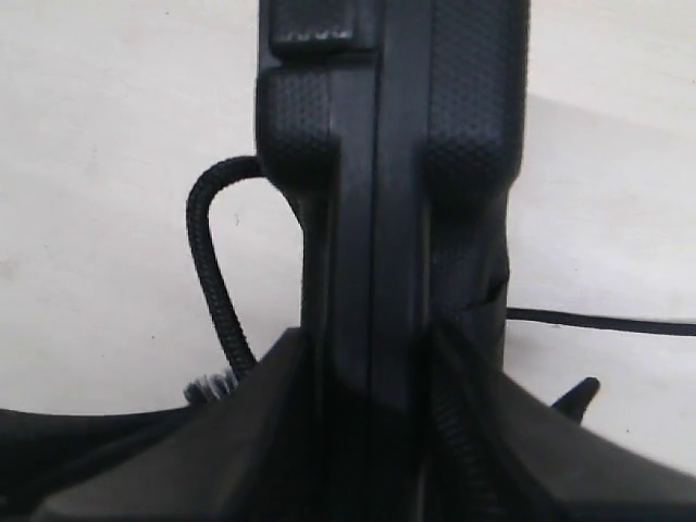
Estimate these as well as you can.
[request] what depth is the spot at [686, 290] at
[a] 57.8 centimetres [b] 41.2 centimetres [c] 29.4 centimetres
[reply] [c] 29.4 centimetres
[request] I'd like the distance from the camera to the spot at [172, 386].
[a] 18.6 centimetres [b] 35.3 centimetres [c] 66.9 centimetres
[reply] [b] 35.3 centimetres
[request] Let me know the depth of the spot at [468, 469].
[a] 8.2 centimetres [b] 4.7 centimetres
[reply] [a] 8.2 centimetres
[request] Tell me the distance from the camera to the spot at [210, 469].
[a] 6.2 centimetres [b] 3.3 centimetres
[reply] [a] 6.2 centimetres
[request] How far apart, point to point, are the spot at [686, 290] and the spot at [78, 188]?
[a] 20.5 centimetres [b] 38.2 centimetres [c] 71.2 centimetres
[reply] [b] 38.2 centimetres
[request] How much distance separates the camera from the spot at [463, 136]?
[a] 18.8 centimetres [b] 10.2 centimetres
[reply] [b] 10.2 centimetres
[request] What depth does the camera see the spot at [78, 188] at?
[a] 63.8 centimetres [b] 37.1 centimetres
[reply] [b] 37.1 centimetres
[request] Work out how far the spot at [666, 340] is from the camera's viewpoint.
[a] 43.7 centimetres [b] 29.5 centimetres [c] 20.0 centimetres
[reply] [b] 29.5 centimetres
